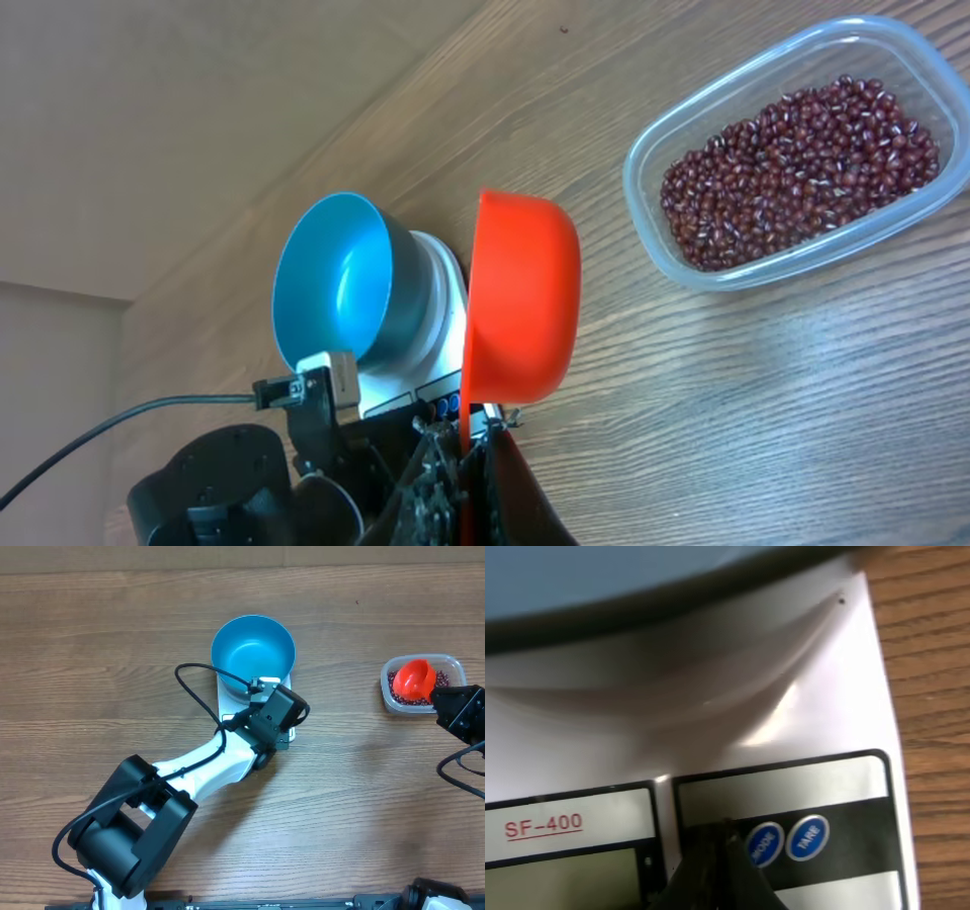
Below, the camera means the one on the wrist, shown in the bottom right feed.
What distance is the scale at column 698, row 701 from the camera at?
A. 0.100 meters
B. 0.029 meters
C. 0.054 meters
A.

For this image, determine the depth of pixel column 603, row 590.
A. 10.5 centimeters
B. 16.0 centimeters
A.

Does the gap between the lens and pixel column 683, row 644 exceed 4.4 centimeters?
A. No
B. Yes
B.

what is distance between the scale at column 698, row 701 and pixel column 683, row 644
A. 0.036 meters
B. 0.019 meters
B.

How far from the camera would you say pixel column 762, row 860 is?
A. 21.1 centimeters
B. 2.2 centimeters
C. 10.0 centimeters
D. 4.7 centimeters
C.

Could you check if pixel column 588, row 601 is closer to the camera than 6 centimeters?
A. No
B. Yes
A.

